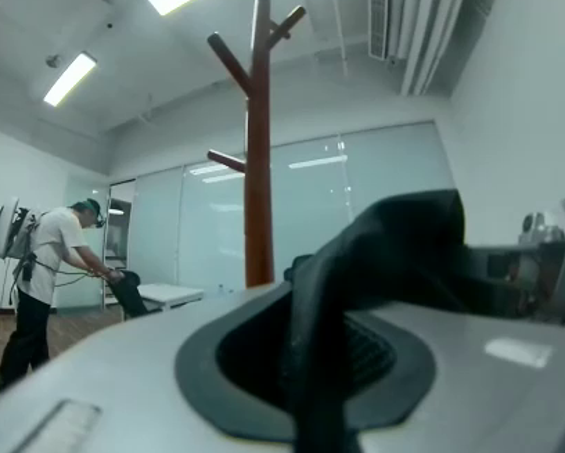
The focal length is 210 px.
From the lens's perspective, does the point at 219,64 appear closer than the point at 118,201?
Yes

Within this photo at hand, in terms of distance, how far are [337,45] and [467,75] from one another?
153.2cm

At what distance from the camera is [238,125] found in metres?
2.625

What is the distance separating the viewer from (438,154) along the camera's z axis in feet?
6.020

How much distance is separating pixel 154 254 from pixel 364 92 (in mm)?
3652

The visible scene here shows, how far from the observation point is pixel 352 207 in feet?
6.865

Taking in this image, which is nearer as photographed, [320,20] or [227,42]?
[320,20]

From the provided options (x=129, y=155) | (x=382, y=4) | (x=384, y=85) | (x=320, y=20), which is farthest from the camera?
(x=129, y=155)

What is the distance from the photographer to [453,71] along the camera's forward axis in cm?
152.2

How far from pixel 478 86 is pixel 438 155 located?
841mm

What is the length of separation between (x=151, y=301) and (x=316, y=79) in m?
3.283

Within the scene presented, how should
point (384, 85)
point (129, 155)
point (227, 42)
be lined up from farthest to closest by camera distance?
point (129, 155) → point (384, 85) → point (227, 42)

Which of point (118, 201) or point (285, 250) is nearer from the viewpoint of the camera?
point (285, 250)

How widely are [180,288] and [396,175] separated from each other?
9.156 ft

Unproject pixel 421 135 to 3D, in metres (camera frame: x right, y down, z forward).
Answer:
(1.563, -0.973, 1.899)

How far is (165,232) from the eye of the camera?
9.327 feet

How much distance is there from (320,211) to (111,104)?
12.491 feet

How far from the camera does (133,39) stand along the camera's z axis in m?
1.544

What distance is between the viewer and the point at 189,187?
2.784m

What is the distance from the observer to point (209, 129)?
2.776 m

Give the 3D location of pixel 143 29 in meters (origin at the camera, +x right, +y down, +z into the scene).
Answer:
(-1.618, -2.078, 1.448)

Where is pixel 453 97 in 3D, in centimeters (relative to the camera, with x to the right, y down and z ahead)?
(203.1, -143.7, 170.7)

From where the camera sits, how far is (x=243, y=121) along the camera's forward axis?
2.608 metres
